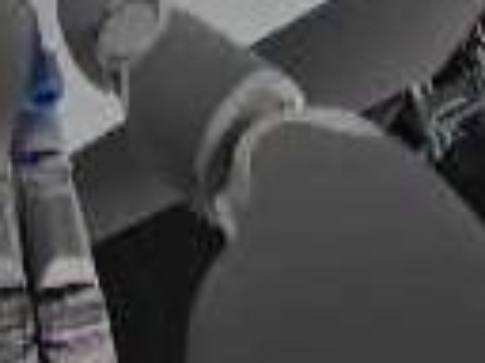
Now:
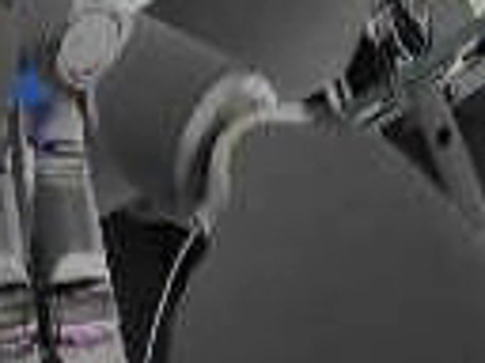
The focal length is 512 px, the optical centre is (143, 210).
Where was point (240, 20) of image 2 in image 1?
[353, 35]
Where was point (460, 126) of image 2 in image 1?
out of view
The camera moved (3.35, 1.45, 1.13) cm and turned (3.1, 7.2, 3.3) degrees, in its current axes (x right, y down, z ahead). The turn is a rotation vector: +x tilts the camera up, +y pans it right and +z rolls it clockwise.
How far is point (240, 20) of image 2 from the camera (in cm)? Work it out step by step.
In image 1: (353, 35)
Lens distortion: too large to triangulate
Depth ≈ 30.7 cm
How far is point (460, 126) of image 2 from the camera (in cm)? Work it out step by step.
In image 1: out of view, so can't triangulate
Depth ≈ 106.0 cm
